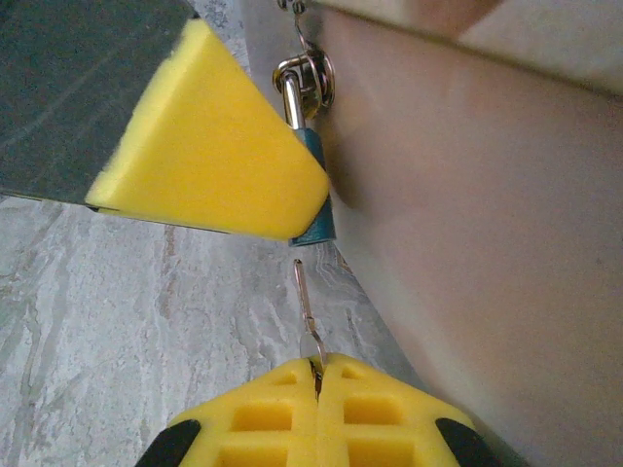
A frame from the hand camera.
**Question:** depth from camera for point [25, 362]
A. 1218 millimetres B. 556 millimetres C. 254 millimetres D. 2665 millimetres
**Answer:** C. 254 millimetres

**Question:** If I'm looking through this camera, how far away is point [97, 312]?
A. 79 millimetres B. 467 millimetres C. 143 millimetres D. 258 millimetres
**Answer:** D. 258 millimetres

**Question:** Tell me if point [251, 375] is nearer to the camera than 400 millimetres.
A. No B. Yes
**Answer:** B. Yes

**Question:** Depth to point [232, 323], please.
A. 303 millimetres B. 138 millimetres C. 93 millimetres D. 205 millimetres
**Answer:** D. 205 millimetres

